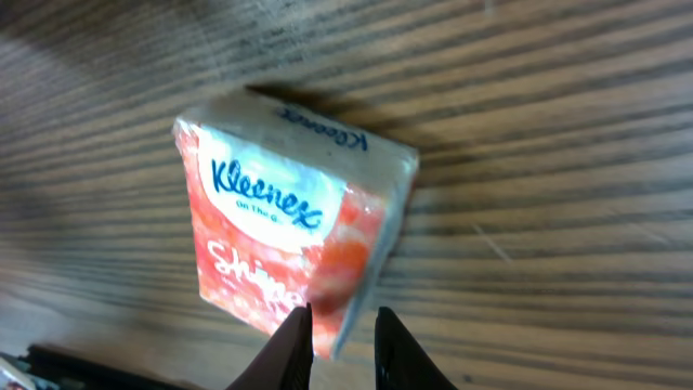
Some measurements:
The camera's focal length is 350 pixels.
Prompt: how much do i slide the jaws over and up or down so they're lined up on the packet @ (299, 180)
Response: Left 0.9cm; up 4.3cm.

